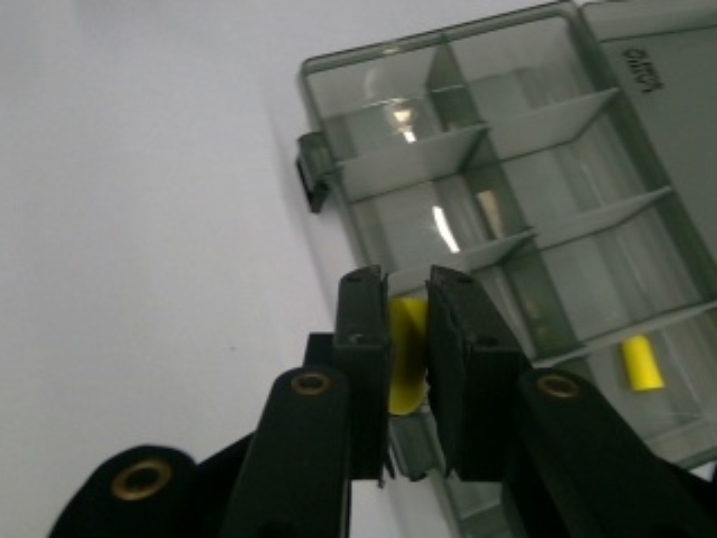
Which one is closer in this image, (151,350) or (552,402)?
(552,402)

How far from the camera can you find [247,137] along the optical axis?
23.8cm

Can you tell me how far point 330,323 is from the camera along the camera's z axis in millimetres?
216

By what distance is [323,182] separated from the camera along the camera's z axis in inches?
7.89

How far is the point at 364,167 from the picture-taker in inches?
7.81

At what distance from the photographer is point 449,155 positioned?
0.699 ft

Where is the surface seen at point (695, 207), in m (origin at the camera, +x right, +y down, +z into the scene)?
(0.165, -0.030, 0.237)

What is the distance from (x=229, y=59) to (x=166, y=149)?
0.193ft

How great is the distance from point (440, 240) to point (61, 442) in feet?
0.601

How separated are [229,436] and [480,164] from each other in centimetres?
15.8

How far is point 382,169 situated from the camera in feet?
0.673

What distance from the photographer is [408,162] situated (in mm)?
208

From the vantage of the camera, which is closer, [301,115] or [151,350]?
[151,350]

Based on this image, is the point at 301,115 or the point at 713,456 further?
the point at 301,115

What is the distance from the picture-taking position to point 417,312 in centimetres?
8.6

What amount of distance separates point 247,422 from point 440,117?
6.61 inches

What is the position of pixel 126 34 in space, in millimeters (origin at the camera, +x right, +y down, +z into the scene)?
(-120, -122, 251)
